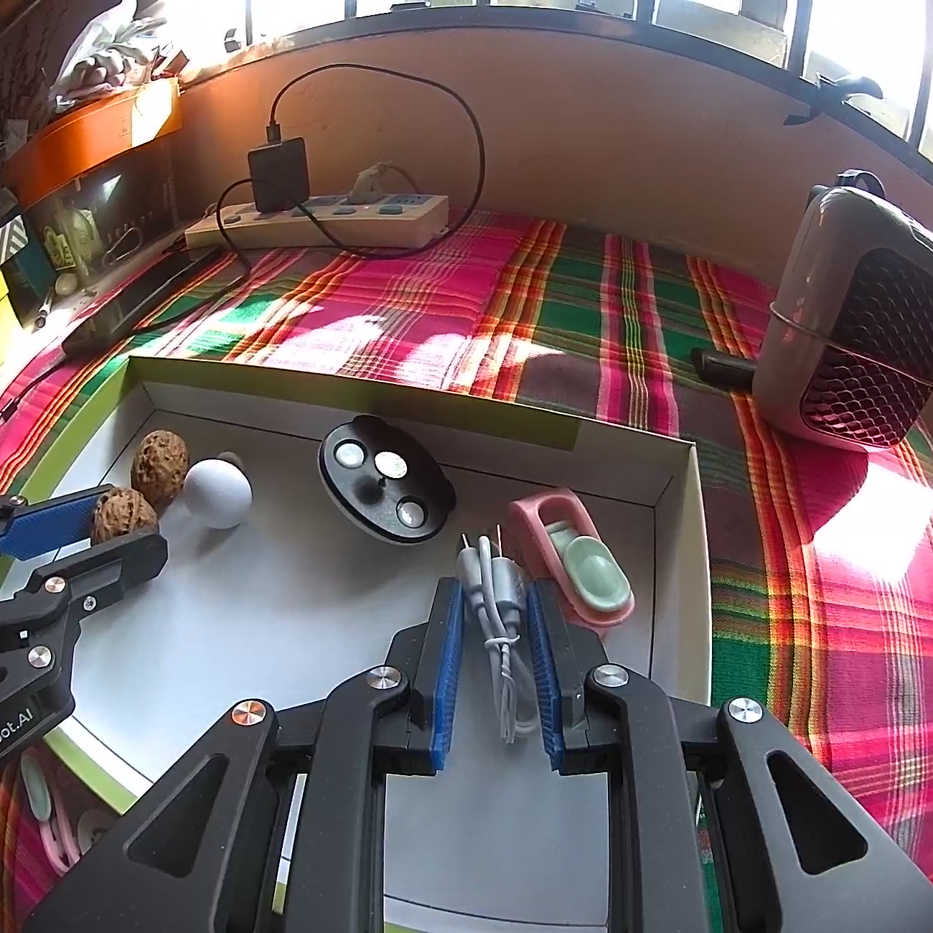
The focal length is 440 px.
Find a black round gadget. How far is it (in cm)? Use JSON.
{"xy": [384, 481], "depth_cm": 13.3}
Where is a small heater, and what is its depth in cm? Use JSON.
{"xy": [846, 351], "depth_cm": 13.9}
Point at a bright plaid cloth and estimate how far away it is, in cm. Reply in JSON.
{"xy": [555, 316], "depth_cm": 24.3}
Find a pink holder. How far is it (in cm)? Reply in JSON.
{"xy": [551, 507], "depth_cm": 13.0}
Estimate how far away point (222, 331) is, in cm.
22.0
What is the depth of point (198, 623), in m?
0.117
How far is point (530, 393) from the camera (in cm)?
19.4
